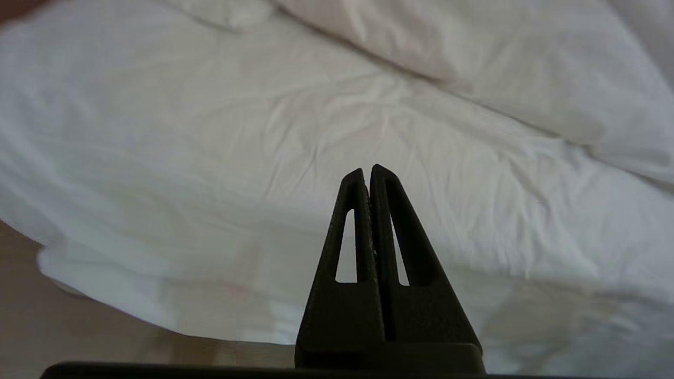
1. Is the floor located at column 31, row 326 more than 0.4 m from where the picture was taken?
Yes.
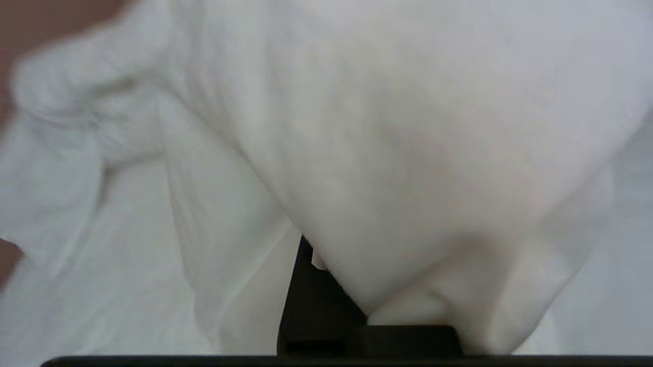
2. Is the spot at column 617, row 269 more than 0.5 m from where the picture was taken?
No.
